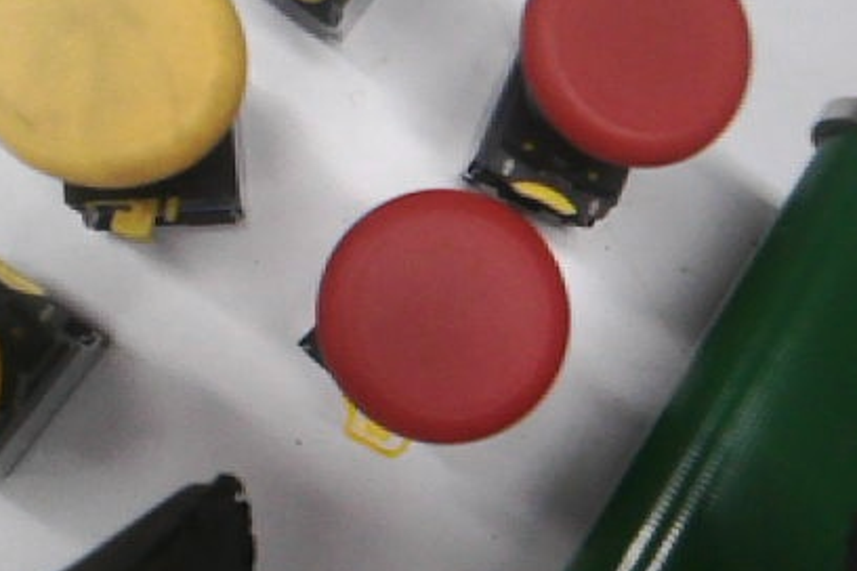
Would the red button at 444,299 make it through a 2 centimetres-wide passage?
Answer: Nope
